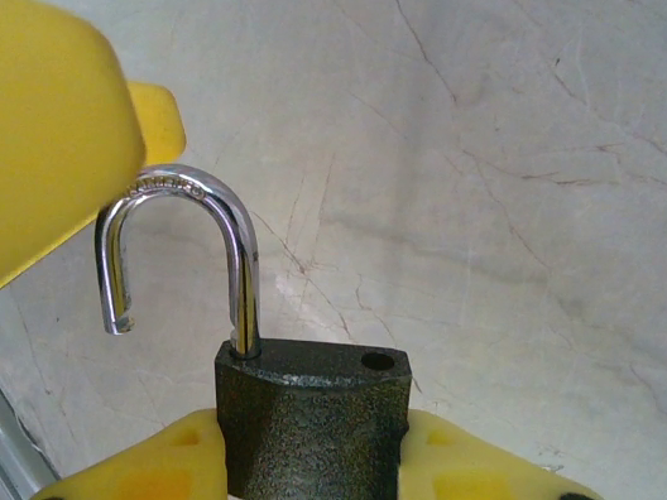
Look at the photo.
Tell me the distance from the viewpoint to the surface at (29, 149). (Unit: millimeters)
37 millimeters

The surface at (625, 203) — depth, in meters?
0.128 meters

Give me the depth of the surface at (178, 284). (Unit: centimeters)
17.6 centimeters

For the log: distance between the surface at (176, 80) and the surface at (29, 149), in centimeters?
14.6 centimeters

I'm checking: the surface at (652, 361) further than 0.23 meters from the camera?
Nope

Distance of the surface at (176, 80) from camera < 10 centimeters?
Nope

